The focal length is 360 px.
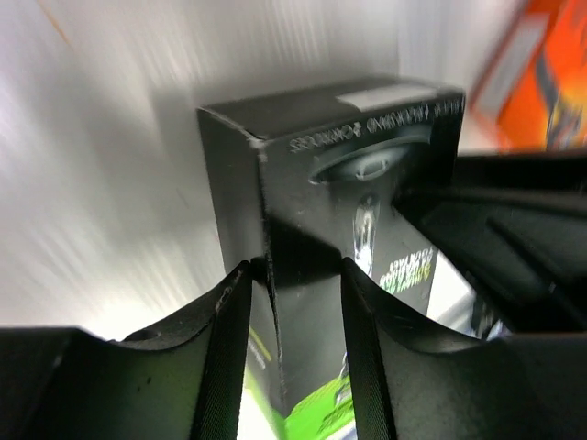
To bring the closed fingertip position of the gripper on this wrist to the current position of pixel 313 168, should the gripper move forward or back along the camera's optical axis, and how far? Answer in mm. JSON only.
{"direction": "back", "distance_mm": 35}

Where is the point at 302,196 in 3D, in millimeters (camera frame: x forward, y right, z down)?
(117, 1, -8)

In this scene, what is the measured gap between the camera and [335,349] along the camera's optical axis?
163 mm

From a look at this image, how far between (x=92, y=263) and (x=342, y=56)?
0.140m

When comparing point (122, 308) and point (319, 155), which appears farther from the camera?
point (122, 308)

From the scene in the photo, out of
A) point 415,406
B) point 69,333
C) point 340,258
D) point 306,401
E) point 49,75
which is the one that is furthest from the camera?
point 306,401

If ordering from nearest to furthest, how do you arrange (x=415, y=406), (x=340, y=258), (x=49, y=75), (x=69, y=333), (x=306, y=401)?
(x=69, y=333) → (x=415, y=406) → (x=49, y=75) → (x=340, y=258) → (x=306, y=401)

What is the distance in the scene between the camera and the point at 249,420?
0.801ft

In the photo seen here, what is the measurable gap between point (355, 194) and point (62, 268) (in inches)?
4.48

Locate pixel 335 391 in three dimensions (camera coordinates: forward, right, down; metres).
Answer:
(0.178, 0.018, 0.085)

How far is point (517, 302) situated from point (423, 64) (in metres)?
0.131

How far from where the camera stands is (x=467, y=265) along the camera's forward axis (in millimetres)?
146

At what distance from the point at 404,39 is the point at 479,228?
105 mm

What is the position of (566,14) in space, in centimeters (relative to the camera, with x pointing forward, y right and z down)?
(21.2, 15.9, -12.3)

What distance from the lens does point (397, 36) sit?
177mm

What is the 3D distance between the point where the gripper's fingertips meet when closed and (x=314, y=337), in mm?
31

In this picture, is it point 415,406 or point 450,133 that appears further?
point 450,133

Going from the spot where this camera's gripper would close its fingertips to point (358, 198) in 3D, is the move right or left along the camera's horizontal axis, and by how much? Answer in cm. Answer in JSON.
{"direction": "right", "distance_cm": 2.3}

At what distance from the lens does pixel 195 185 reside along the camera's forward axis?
151 mm

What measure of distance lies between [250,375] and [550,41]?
0.261 metres

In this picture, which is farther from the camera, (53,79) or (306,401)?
(306,401)

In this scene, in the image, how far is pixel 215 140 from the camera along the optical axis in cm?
13.0

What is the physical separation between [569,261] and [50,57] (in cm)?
18.4

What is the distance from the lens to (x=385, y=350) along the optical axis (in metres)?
0.067

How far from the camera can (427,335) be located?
0.071 m

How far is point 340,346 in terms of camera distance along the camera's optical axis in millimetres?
165

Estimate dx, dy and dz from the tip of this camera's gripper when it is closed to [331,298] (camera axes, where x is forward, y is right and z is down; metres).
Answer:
(-0.002, 0.015, 0.013)
